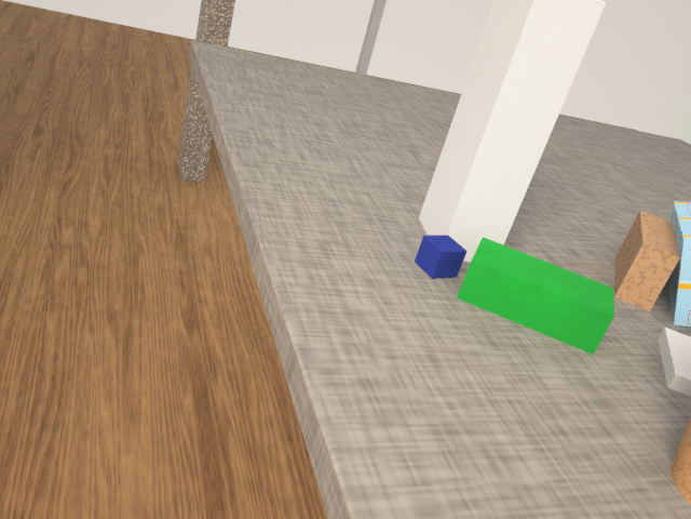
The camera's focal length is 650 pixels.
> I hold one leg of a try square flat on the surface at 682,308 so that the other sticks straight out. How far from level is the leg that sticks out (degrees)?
0°
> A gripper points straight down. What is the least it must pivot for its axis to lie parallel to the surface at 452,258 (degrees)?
0°
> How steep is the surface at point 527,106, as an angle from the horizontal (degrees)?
90°
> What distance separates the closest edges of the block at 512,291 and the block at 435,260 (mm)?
8 mm
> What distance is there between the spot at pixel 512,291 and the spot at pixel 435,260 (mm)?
73 mm
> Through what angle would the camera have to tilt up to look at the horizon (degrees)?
27°
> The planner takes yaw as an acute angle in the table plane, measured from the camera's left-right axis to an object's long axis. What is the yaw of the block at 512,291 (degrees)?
21°
